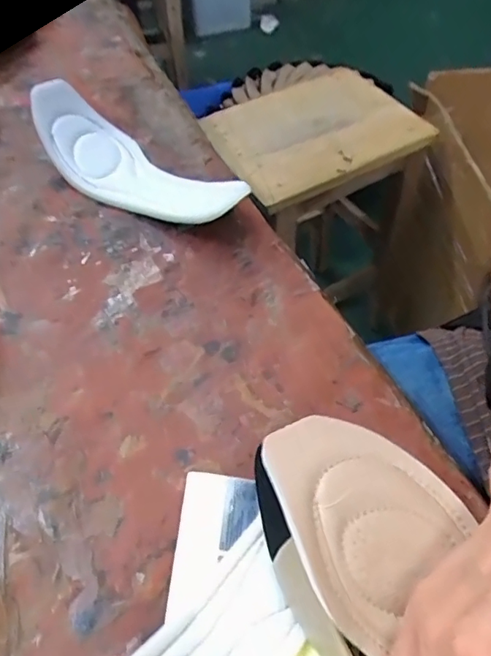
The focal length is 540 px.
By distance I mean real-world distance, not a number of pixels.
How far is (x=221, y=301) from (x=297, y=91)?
0.654 m

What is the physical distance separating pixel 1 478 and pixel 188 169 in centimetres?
29.7

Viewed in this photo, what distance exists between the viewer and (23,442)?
1.049 ft

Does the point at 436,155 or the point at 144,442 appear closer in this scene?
the point at 144,442

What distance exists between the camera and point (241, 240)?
0.427m

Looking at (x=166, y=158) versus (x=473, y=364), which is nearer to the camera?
(x=473, y=364)

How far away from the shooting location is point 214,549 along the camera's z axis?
27.4 centimetres

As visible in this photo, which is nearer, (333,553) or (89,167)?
(333,553)

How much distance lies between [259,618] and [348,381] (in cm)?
15.0

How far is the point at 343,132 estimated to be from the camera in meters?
0.814

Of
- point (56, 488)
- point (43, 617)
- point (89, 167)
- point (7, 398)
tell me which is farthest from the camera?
point (89, 167)

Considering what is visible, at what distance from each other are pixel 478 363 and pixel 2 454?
34.8 cm

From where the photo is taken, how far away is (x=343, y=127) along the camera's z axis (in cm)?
81.6

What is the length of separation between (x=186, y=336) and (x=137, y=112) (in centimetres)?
27.2

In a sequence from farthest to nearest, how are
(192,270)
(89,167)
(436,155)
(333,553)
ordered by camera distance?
1. (436,155)
2. (89,167)
3. (192,270)
4. (333,553)

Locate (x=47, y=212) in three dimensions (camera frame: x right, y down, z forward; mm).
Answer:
(-164, -95, 441)

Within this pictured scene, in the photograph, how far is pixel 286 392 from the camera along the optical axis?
1.107 ft

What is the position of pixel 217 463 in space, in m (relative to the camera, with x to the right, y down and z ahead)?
(-0.016, 0.078, 0.310)

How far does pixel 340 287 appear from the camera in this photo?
1.013 meters

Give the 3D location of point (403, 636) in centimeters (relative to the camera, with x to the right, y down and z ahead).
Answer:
(6.2, 12.1, 21.0)

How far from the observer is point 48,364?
35.4cm

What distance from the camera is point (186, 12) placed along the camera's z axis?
4.768 ft

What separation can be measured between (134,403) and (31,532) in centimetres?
9.3
